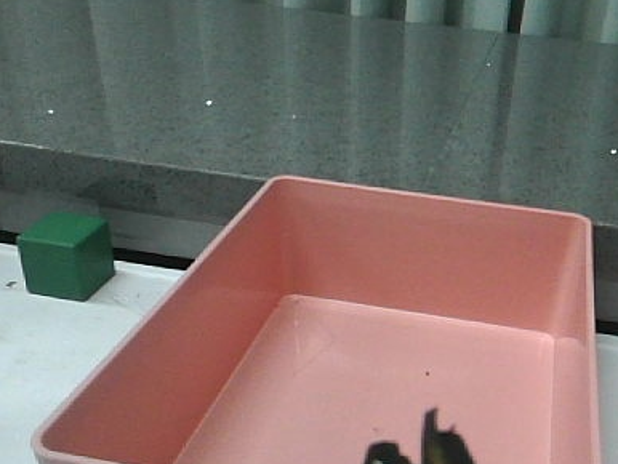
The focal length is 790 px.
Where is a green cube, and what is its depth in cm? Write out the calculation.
Pixel: (64, 250)
Opposite edges: (65, 213), (65, 298)
Size in pixels = 298 − 213 = 85 px
Real size ≈ 6.7 cm
Distance from the camera = focal length × real size ÷ size in pixels = 790 × 6.7 ÷ 85 = 62.3 cm
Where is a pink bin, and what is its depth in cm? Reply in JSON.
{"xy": [349, 309], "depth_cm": 61.4}
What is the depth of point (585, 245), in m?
0.528
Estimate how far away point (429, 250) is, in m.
0.588
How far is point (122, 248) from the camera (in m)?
0.668
